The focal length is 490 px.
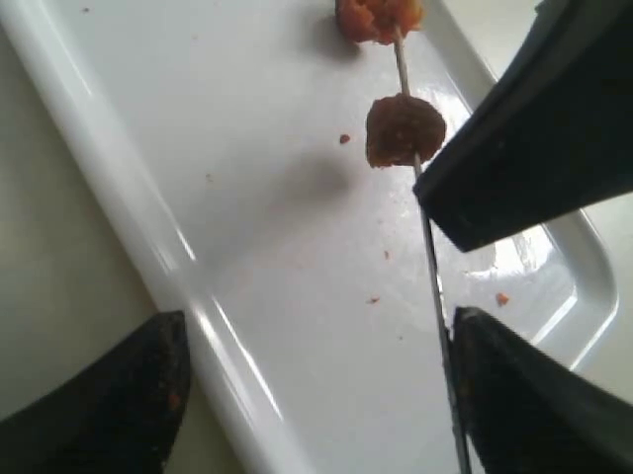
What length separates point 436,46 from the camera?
0.783 ft

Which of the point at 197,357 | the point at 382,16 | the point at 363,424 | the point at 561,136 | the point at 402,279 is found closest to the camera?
the point at 561,136

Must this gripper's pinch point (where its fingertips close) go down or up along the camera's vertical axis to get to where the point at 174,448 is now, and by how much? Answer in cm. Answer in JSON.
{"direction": "down", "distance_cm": 2.8}

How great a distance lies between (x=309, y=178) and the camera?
0.575 feet

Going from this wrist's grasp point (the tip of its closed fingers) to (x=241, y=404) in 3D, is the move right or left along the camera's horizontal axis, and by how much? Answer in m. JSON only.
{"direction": "left", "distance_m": 0.021}

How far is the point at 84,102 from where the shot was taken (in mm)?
142

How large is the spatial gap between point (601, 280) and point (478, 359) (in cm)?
15.9

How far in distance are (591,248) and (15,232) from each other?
0.756 feet

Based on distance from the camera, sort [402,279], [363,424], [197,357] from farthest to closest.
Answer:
[402,279] > [363,424] > [197,357]

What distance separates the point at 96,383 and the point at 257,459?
60 millimetres

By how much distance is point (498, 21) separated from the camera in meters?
0.28

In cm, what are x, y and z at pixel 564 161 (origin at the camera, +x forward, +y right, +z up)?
(8.3, 4.2, 0.9)

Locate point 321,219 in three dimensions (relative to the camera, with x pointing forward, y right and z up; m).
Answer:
(0.172, 0.002, -0.002)

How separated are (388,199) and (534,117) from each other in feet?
0.36

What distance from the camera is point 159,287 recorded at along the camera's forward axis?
0.13m

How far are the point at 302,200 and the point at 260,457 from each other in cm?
8.1

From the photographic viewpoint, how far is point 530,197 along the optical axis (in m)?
0.09

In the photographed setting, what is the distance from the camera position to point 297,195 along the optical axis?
17.0cm

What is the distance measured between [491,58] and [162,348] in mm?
234

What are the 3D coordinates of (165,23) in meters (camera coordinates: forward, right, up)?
(0.171, -0.052, 0.067)

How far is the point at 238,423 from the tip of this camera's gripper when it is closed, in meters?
0.03

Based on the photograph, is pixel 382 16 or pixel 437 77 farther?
pixel 437 77

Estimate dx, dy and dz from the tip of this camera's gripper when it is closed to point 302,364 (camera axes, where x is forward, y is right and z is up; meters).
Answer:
(0.029, -0.006, -0.014)

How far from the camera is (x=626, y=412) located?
73mm

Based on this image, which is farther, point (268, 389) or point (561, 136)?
point (268, 389)

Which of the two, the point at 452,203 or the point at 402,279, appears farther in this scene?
the point at 402,279

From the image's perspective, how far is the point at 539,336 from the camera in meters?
0.20
